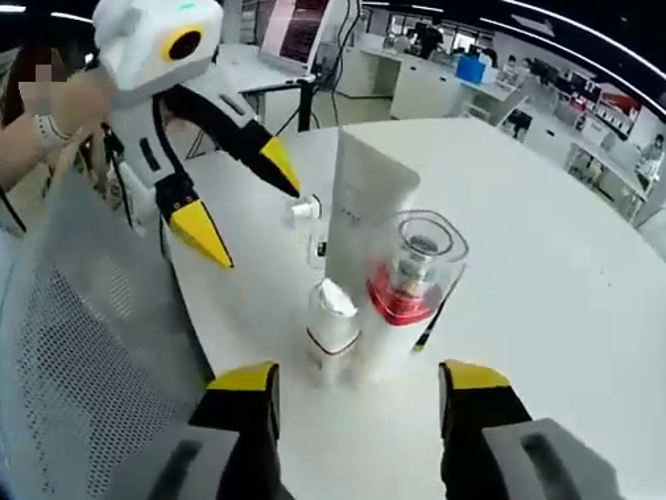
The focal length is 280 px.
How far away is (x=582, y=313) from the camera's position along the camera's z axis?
29.0 centimetres

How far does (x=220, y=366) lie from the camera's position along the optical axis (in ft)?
0.748

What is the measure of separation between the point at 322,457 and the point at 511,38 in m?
5.709

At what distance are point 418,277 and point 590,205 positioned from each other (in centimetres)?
86.9

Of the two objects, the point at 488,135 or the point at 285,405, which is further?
the point at 488,135

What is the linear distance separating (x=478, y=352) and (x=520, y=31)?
218.39 inches

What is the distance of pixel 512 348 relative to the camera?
0.840ft

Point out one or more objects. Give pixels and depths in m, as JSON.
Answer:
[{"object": "lit laptop screen", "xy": [292, 24], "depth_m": 0.511}]

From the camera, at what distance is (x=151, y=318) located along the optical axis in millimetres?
249

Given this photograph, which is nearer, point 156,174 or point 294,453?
point 156,174

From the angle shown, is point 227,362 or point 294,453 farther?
point 227,362

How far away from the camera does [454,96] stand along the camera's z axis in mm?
2129

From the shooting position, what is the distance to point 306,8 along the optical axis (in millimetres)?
458

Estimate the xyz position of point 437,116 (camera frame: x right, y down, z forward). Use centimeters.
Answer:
(99.6, -130.8, 236.2)

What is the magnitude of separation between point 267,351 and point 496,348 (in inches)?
9.57

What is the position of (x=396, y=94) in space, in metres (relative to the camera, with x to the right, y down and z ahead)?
(0.657, -1.699, 2.638)

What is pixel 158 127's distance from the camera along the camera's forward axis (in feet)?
0.474

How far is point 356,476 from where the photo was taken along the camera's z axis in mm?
168
